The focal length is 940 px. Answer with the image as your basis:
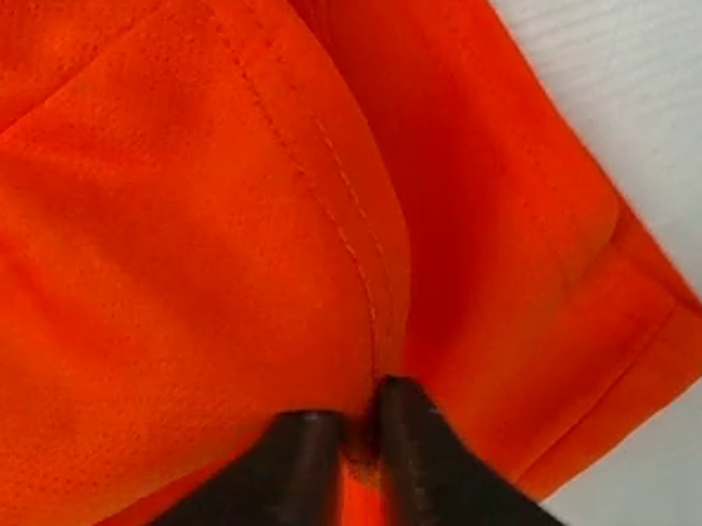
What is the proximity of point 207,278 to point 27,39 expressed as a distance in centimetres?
4.8

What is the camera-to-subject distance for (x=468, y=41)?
189mm

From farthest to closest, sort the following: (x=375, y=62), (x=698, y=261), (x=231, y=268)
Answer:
(x=698, y=261) > (x=375, y=62) > (x=231, y=268)

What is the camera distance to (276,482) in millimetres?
98

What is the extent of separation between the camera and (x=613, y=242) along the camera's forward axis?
0.646ft

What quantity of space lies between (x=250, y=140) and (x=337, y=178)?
0.01 meters

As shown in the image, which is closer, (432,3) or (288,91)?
(288,91)

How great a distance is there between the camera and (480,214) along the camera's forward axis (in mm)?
189

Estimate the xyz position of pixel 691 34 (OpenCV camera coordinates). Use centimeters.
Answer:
(7.4, -5.0, 20.1)

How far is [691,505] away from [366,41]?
0.13 meters

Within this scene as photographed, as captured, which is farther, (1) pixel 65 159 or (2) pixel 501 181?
(2) pixel 501 181

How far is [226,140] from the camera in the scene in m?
0.15

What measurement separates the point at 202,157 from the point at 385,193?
3.0cm

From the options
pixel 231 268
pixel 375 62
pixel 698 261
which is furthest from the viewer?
pixel 698 261

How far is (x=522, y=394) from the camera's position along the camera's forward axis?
19.9 centimetres

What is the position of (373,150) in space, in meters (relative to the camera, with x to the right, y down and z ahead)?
(0.004, -0.019, 0.154)

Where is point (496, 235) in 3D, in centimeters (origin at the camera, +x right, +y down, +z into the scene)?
(3.0, -0.6, 18.9)

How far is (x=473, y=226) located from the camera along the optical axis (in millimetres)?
189

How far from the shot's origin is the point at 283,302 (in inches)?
5.81

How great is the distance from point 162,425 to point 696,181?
12.8 cm

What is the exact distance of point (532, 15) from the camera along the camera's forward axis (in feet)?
0.66

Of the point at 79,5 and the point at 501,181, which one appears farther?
the point at 501,181

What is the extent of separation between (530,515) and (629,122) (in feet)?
0.44
